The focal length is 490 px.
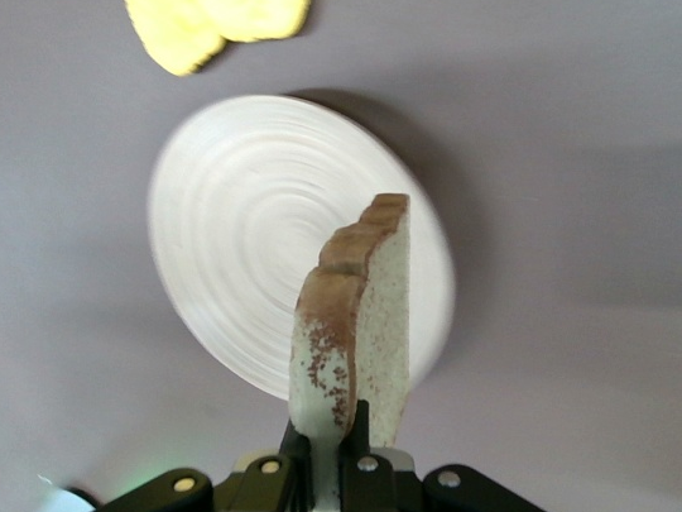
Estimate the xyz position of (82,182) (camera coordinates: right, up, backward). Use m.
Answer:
(-0.298, 0.085, -0.574)

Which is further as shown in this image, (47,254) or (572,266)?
(47,254)

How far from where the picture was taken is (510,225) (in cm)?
37.7

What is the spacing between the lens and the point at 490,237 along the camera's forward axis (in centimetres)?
38.8

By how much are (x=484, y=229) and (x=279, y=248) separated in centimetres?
18.8

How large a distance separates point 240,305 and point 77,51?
30.6cm

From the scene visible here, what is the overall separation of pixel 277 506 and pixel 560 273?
331 mm

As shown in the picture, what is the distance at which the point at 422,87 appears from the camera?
0.366m

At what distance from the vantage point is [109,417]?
76.2 cm

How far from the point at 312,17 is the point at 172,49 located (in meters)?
0.137

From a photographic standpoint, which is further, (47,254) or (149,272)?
(47,254)

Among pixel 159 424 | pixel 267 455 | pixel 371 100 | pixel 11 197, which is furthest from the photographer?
pixel 159 424

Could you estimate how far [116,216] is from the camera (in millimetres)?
572

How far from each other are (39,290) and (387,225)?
687mm

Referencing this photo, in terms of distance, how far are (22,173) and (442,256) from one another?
54.2 centimetres

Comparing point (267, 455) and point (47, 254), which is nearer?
point (267, 455)

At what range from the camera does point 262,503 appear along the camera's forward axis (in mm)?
103

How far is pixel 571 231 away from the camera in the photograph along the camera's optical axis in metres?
0.358

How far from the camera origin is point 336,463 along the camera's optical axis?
0.431 ft

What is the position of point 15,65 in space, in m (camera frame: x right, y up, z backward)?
(-0.358, 0.211, -0.547)

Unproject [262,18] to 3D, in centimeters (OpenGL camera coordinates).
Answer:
(-6.1, 18.5, -37.9)

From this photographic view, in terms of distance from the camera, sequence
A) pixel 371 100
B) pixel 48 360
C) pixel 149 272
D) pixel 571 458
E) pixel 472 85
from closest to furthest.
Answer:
pixel 472 85, pixel 371 100, pixel 571 458, pixel 149 272, pixel 48 360

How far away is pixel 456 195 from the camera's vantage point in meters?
0.387
